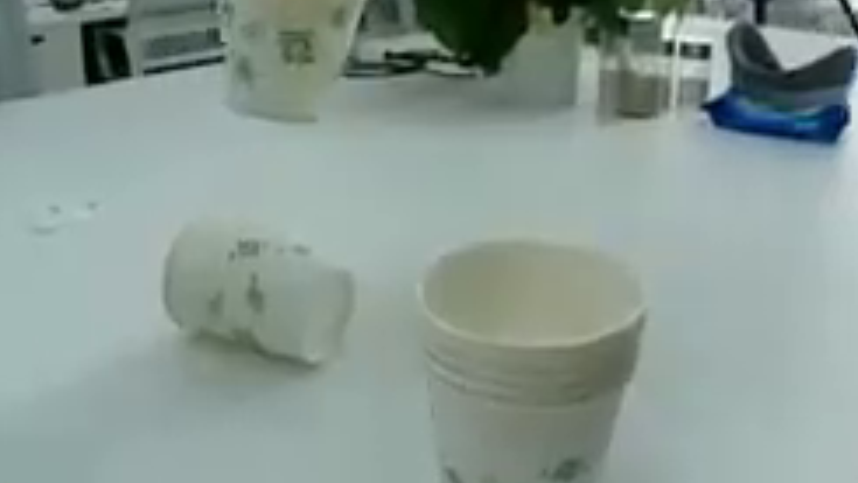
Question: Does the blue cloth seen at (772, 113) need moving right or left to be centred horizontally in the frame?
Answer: left

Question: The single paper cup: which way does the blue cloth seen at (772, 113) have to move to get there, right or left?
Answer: left

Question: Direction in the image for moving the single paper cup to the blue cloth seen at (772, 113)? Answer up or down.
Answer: up

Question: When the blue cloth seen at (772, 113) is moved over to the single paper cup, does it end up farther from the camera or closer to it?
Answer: closer

